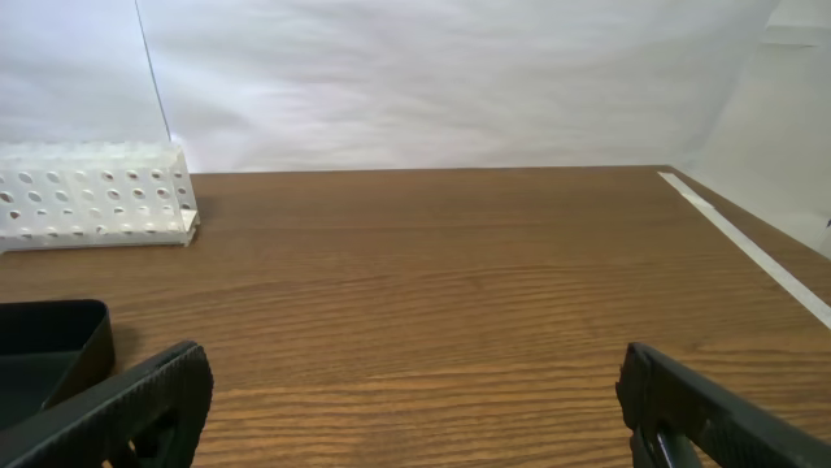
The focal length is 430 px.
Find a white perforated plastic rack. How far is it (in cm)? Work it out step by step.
Location: (91, 194)
Endpoints: (96, 143), (99, 246)
Apparent span = sqrt((99 - 96)^2 + (246 - 143)^2) = 103 px
Real span ≈ 10.2 cm
Distance from the camera = focal length * real span / apparent span = 430 * 10.2 / 103 = 42.6 cm
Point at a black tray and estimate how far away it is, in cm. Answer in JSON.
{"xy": [56, 333], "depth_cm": 30.2}
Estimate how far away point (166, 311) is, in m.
0.356
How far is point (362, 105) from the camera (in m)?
0.582
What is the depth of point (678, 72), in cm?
63.0
